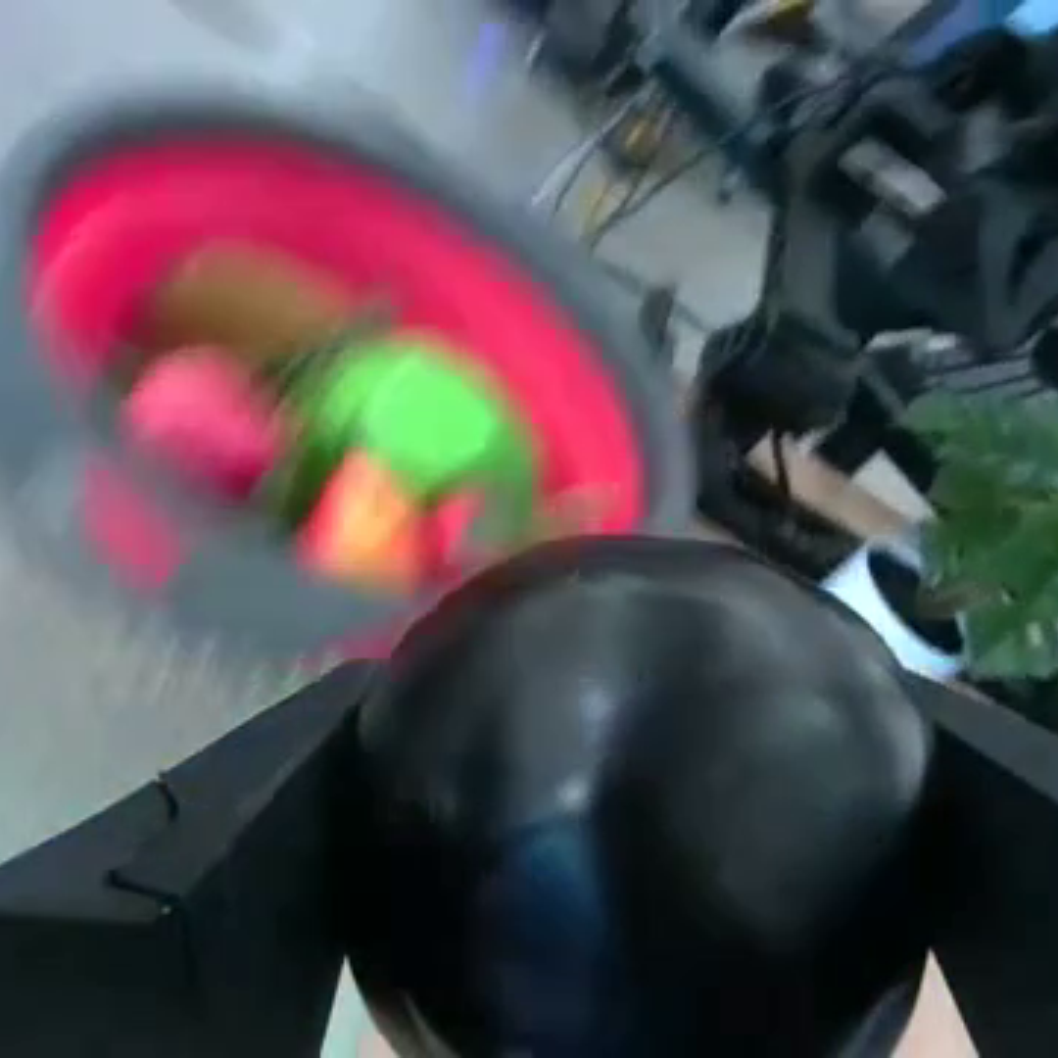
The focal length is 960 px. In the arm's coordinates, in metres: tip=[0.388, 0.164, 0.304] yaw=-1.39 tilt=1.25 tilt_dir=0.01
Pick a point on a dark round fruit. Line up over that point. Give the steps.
Dark round fruit: at (618, 771)
Spot straight below the gripper: (628, 703)
Error right in the image ≈ -0.014 m
Error up in the image ≈ -0.027 m
Image right, in the arm's axes = (cos(yaw), sin(yaw)) = (cos(-1.39), sin(-1.39)) = (0.180, -0.984)
Image up, in the arm's axes = (-sin(yaw), cos(yaw)) = (0.984, 0.180)
Move = error right × image right + error up × image up = -0.014 × (0.180, -0.984) + (-0.027) × (0.984, 0.180) = (-0.029, 0.009) m
New position = tip + move = (0.388, 0.164) + (-0.029, 0.009) = (0.359, 0.173) m
Length of the move = √((-0.029)² + 0.009²) = 0.030 m
Lined up already (within 0.02 m)? 0.030 ≥ 0.02, so no
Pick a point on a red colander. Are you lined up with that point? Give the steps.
Red colander: at (74, 251)
Spot straight below the gripper: (628, 703)
Error right in the image ≈ -0.112 m
Error up in the image ≈ 0.168 m
Image right, in the arm's axes = (cos(yaw), sin(yaw)) = (cos(-1.39), sin(-1.39)) = (0.180, -0.984)
Image up, in the arm's axes = (-sin(yaw), cos(yaw)) = (0.984, 0.180)
Move = error right × image right + error up × image up = -0.112 × (0.180, -0.984) + 0.168 × (0.984, 0.180) = (0.145, 0.140) m
New position = tip + move = (0.388, 0.164) + (0.145, 0.140) = (0.533, 0.304) m
Length of the move = √(0.145² + 0.140²) = 0.202 m
Lined up (within 0.02 m)? 0.202 ≥ 0.02, so no
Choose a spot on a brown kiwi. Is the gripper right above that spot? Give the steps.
Brown kiwi: at (254, 295)
Spot straight below the gripper: (628, 703)
Error right in the image ≈ -0.066 m
Error up in the image ≈ 0.181 m
Image right, in the arm's axes = (cos(yaw), sin(yaw)) = (cos(-1.39), sin(-1.39)) = (0.180, -0.984)
Image up, in the arm's axes = (-sin(yaw), cos(yaw)) = (0.984, 0.180)
Move = error right × image right + error up × image up = -0.066 × (0.180, -0.984) + 0.181 × (0.984, 0.180) = (0.166, 0.098) m
New position = tip + move = (0.388, 0.164) + (0.166, 0.098) = (0.554, 0.262) m
Length of the move = √(0.166² + 0.098²) = 0.193 m
Lined up (within 0.02 m)? 0.193 ≥ 0.02, so no
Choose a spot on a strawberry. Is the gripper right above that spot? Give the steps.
Strawberry: at (195, 427)
Spot straight below the gripper: (628, 703)
Error right in the image ≈ -0.062 m
Error up in the image ≈ 0.095 m
Image right, in the arm's axes = (cos(yaw), sin(yaw)) = (cos(-1.39), sin(-1.39)) = (0.180, -0.984)
Image up, in the arm's axes = (-sin(yaw), cos(yaw)) = (0.984, 0.180)
Move = error right × image right + error up × image up = -0.062 × (0.180, -0.984) + 0.095 × (0.984, 0.180) = (0.082, 0.078) m
New position = tip + move = (0.388, 0.164) + (0.082, 0.078) = (0.470, 0.242) m
Length of the move = √(0.082² + 0.078²) = 0.113 m
Lined up (within 0.02 m)? 0.113 ≥ 0.02, so no
